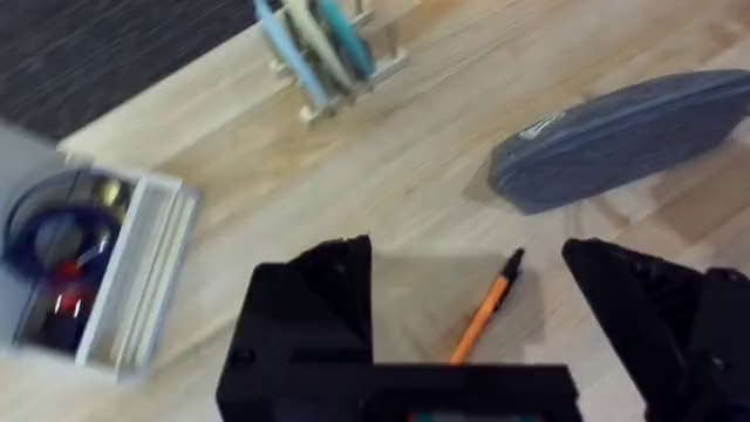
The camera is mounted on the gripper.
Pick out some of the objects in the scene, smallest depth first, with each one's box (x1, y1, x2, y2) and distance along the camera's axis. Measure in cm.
- dark blue pencil case: [489, 70, 750, 215]; 33.5 cm
- light blue plate: [254, 0, 329, 108]; 35.0 cm
- red object: [59, 286, 88, 312]; 39.1 cm
- orange pen: [449, 249, 524, 365]; 39.4 cm
- red object: [55, 261, 81, 278]; 39.6 cm
- white drawer box: [0, 125, 198, 380]; 39.7 cm

